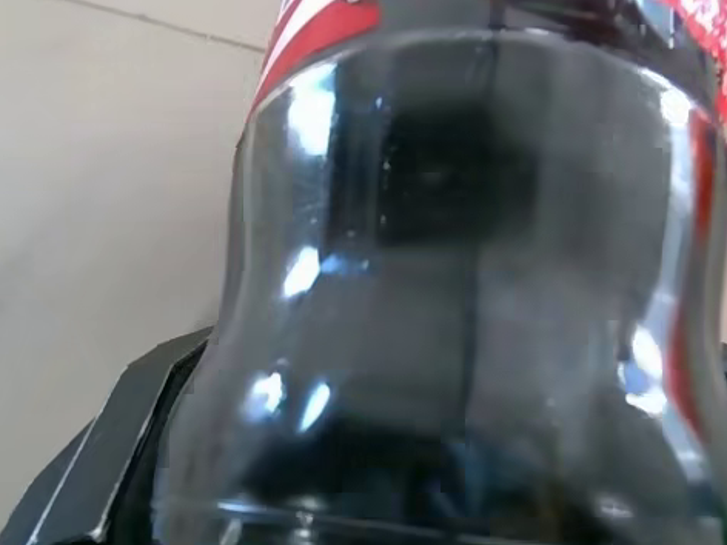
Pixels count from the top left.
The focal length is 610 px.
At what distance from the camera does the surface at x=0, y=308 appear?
Approximately 10.7 centimeters.
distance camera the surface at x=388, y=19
Approximately 6.9 centimeters.
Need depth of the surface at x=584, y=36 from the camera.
Approximately 6.6 centimeters.
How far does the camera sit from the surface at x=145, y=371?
Approximately 7.2 centimeters.
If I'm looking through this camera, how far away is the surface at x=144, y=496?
Approximately 6.2 centimeters.
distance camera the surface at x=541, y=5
Approximately 6.6 centimeters.
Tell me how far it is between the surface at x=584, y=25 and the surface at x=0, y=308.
Approximately 10.3 centimeters.
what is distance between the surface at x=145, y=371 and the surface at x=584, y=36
Approximately 6.3 centimeters.
